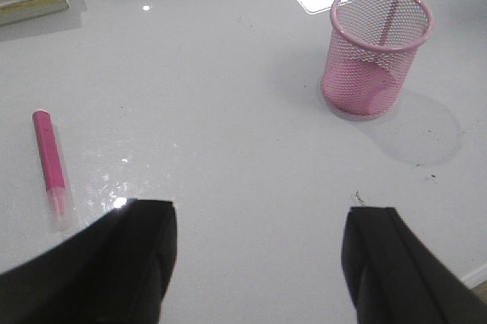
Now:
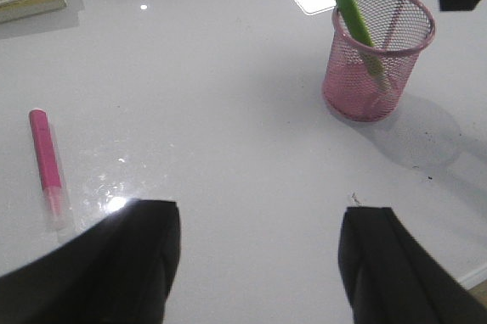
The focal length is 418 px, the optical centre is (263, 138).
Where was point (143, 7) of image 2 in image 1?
[145, 8]
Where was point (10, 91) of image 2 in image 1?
[14, 92]
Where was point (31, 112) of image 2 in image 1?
[34, 113]
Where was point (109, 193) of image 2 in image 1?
[112, 194]
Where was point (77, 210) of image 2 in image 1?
[81, 211]
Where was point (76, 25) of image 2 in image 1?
[79, 26]
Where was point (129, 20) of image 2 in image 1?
[131, 21]
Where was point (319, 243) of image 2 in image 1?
[321, 241]
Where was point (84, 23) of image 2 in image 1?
[86, 24]
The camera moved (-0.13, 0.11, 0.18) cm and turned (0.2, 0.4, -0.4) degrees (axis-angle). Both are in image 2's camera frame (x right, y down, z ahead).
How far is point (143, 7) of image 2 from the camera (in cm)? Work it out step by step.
In image 1: (145, 8)
Lens distortion: small
Corrected for the turn = (145, 8) rotated by (-0.2, -0.4, 0.4) degrees = (143, 9)
Disparity in y = 9 − 7 = 2 px, too small to triangulate
Depth by eye ≈ 52.2 cm
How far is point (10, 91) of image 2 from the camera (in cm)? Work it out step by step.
In image 1: (14, 92)
Lens distortion: small
Corrected for the turn = (14, 92) rotated by (-0.2, -0.4, 0.4) degrees = (10, 92)
Disparity in y = 92 − 91 = 1 px, too small to triangulate
Depth by eye ≈ 43.9 cm
